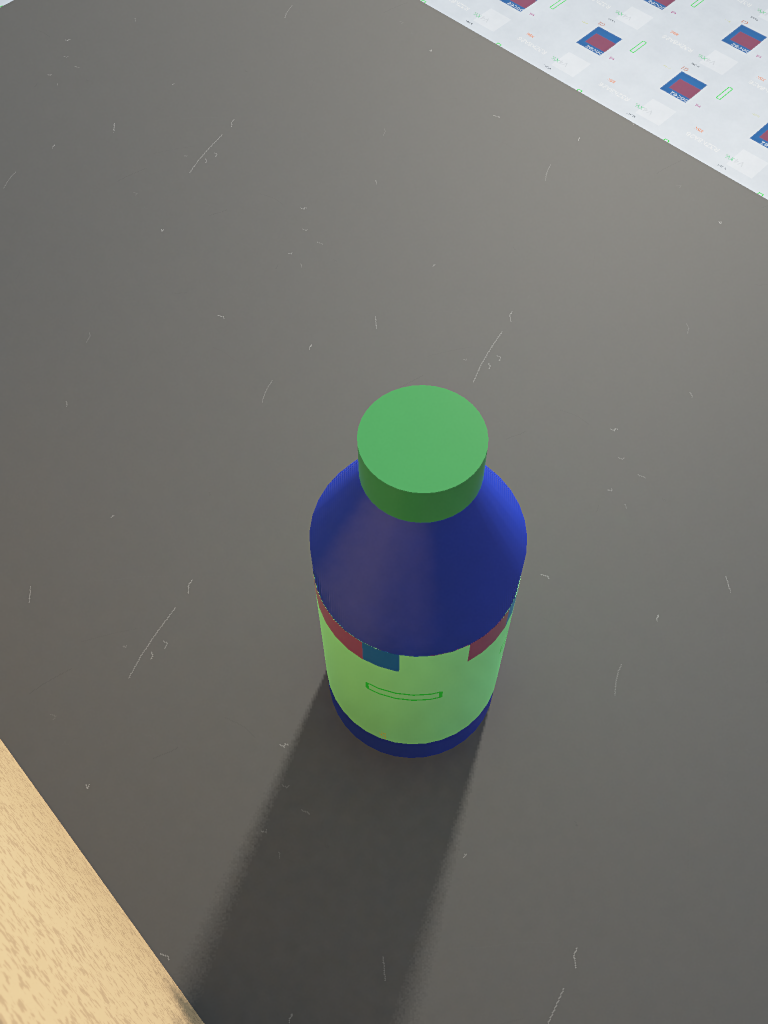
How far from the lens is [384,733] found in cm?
32.9

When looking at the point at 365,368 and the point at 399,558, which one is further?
the point at 365,368

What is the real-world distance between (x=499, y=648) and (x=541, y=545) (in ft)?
0.313

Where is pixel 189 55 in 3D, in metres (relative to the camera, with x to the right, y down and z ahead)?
(-0.102, -0.239, 0.538)

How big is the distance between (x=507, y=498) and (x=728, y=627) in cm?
14.4

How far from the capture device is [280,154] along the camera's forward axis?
0.499 meters

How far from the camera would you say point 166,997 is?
0.263 meters

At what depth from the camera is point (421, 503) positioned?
0.757ft

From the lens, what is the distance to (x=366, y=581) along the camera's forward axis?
0.836 ft

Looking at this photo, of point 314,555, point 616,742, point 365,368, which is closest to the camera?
point 314,555

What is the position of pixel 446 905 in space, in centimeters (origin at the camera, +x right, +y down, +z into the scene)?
(2.0, 12.3, 32.2)

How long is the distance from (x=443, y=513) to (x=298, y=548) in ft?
0.520

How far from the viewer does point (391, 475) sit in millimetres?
230

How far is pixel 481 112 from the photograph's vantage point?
1.685ft

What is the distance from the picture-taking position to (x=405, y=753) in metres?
0.342

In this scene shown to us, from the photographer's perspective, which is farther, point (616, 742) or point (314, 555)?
point (616, 742)

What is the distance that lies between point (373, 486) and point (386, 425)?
0.048 ft

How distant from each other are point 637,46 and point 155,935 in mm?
1785

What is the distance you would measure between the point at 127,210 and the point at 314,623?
23.1cm

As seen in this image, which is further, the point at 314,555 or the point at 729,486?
the point at 729,486

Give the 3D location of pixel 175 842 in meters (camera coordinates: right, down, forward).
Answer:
(-0.067, 0.107, 0.332)

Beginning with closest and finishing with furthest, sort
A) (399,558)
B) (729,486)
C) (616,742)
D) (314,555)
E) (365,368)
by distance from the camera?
(399,558) < (314,555) < (616,742) < (729,486) < (365,368)

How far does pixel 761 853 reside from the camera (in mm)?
329
